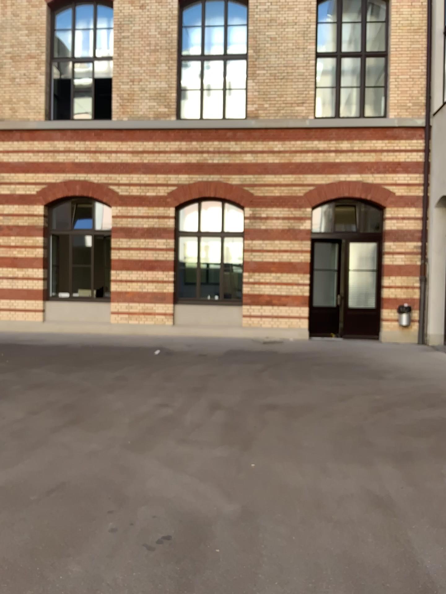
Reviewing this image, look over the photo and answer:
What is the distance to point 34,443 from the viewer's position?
434cm

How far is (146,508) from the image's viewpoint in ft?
10.1

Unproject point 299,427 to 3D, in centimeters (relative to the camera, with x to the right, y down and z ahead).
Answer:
(72, 126, 476)

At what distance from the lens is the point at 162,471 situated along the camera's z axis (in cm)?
368

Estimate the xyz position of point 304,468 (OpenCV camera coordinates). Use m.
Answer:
(0.60, 1.30, 3.73)

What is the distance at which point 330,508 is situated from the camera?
3082 mm

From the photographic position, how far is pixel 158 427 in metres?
4.77

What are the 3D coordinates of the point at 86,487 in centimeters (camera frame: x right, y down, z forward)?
(-94, 131, 339)

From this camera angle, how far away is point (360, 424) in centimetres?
481

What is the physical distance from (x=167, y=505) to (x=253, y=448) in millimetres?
1255

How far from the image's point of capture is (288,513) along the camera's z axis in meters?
3.02

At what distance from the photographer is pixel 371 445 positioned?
4254 millimetres

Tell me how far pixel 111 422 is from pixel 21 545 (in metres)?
2.29

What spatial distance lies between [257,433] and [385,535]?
1915 mm

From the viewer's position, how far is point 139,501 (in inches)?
125
